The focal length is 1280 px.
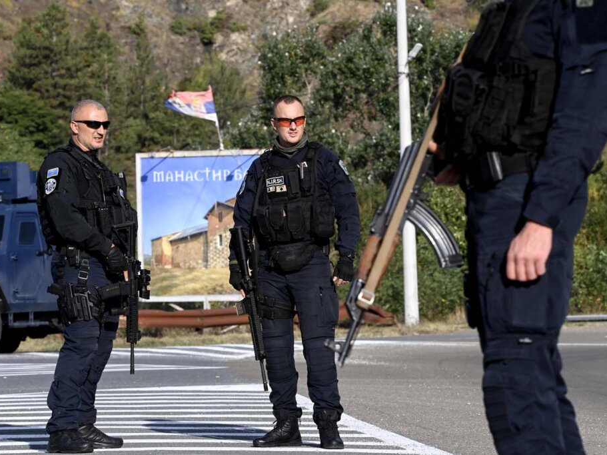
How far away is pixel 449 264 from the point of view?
4.52m

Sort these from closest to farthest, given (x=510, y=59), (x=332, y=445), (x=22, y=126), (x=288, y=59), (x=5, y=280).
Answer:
(x=510, y=59)
(x=332, y=445)
(x=5, y=280)
(x=288, y=59)
(x=22, y=126)

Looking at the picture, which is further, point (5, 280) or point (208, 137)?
point (208, 137)

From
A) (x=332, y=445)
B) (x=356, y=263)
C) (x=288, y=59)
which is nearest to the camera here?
(x=332, y=445)

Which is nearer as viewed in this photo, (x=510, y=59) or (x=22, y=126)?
(x=510, y=59)

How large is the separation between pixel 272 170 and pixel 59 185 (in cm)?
125

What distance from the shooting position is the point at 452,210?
88.2ft

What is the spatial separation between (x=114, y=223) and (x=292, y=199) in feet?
3.54

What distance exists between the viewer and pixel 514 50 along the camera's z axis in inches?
165

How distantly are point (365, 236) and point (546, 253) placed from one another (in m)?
21.6

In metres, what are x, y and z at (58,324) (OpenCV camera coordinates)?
(-3.84, 1.53, 20.04)

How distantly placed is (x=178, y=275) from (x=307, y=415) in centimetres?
1623

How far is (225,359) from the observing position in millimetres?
16584

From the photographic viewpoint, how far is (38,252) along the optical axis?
19.3 meters

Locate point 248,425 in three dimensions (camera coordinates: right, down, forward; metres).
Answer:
(-0.37, 1.33, 8.57)

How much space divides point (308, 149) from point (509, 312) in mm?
3741

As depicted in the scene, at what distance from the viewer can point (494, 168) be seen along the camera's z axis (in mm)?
4194

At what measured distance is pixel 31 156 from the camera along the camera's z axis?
6127cm

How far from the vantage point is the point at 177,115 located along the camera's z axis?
77.4 m

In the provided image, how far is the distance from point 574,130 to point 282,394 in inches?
153

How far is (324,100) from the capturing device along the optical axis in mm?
47355

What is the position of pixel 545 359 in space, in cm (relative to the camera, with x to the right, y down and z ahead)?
(77, 42, 407)

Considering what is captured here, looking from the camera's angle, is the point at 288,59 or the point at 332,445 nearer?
the point at 332,445
